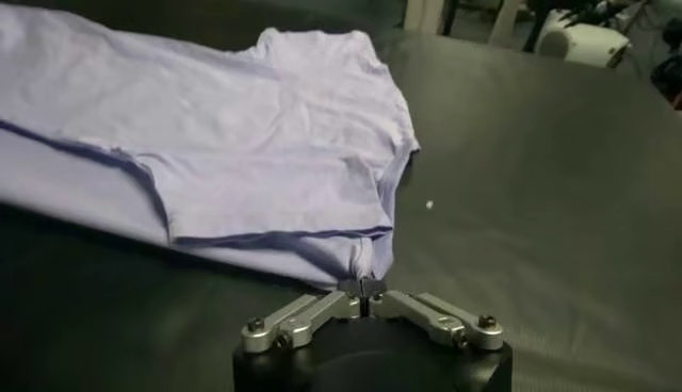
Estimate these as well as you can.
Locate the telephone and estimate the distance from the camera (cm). I can't see the telephone here.
